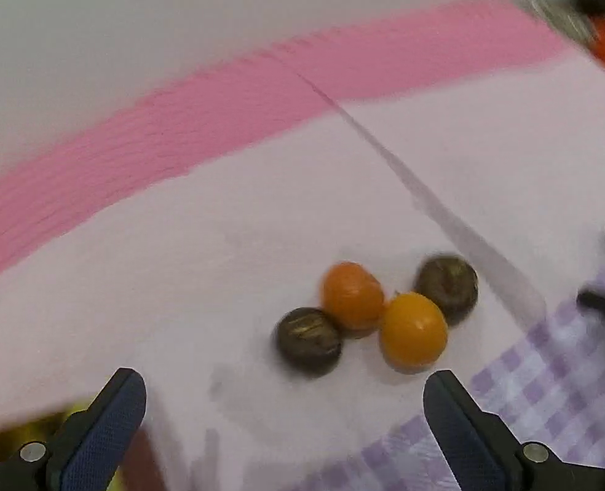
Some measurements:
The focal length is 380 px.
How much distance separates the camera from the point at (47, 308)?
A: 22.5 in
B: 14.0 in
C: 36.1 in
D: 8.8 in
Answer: D
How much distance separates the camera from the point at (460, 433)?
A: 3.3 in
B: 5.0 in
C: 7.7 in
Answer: A
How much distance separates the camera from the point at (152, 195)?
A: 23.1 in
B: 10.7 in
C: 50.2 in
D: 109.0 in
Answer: B
